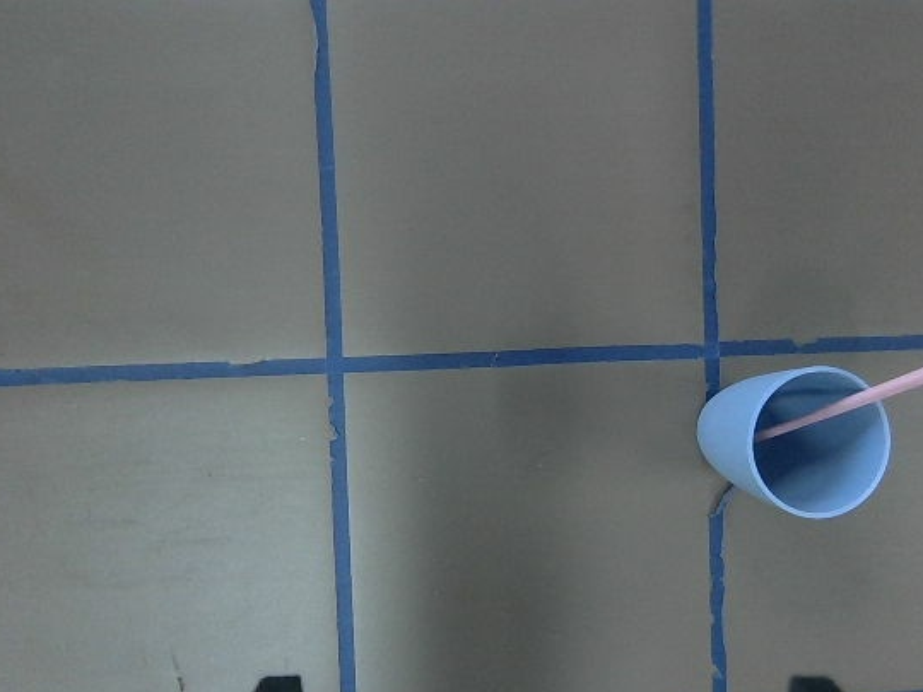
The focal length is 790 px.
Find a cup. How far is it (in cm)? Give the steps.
Pixel: (792, 448)
Opposite edges: (698, 442), (891, 442)
Apparent span = 891 - 698 = 193 px
Actual span ≈ 11.1 cm
Depth = focal length · actual span / apparent span = 790 · 11.1 / 193 = 45.4 cm
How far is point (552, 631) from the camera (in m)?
0.507
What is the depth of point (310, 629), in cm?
49.5
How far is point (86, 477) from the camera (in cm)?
48.1
